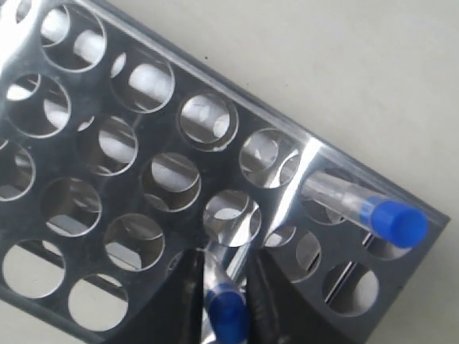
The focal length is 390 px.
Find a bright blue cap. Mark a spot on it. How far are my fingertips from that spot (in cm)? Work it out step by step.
Where the fingertips would meet: at (226, 277), depth ≈ 12.0 cm
Bright blue cap: at (399, 223), depth ≈ 10.6 cm
Ahead = object depth − fingertip depth = 10.6 − 12.0 = -1.4 cm
Right of the fingertips ≈ 4.7 cm
Down from the fingertips ≈ -1.9 cm
Total distance = √(ahead² + right² + down²) = √((-1.4)² + 4.7² + (-1.9)²) = 5.3 cm
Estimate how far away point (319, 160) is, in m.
0.14
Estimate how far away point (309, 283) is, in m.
0.15
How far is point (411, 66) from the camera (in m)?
0.22
